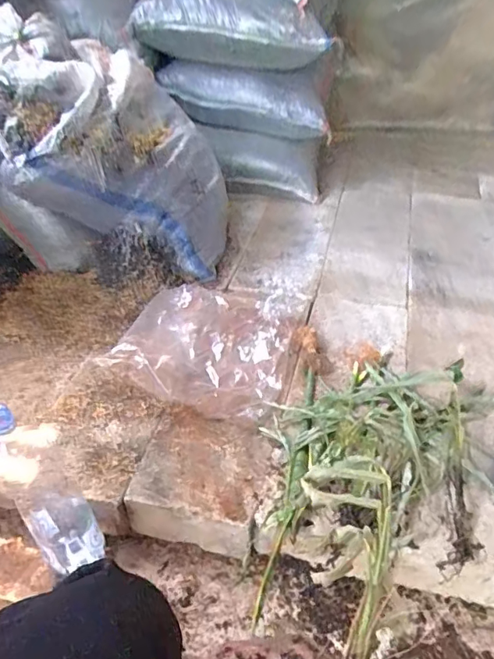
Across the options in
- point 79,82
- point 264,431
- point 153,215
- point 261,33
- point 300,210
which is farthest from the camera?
point 300,210

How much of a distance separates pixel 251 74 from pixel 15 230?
77.4 cm

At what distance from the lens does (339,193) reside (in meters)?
1.61

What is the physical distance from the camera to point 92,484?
29.06 inches

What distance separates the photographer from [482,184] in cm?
164.6

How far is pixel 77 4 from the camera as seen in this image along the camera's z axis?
4.570 ft

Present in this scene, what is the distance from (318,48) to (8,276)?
0.96 m

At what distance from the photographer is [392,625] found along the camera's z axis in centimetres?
67.8

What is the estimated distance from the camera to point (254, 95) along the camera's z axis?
58.52 inches

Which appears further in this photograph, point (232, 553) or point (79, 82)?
point (79, 82)

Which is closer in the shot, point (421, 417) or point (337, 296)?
point (421, 417)

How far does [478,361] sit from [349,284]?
1.143ft

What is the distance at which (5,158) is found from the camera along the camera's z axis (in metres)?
0.92

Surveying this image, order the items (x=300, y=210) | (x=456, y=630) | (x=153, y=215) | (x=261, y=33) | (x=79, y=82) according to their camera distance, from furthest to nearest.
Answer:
(x=300, y=210)
(x=261, y=33)
(x=153, y=215)
(x=79, y=82)
(x=456, y=630)

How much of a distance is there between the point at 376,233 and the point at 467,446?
77.3 centimetres

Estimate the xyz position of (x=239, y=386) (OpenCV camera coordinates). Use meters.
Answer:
(-0.014, 0.107, 0.913)

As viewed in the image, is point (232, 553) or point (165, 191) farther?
point (165, 191)

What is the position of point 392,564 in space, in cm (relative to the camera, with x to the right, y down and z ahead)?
(20.9, 33.8, 69.2)

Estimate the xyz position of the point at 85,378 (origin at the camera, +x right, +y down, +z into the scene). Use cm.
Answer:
(-30.5, 9.5, 92.9)

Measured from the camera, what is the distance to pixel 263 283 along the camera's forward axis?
1.23 metres

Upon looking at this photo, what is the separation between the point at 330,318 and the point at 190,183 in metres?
0.43

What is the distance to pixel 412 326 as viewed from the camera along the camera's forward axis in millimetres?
1067

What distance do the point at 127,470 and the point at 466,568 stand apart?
0.51 meters
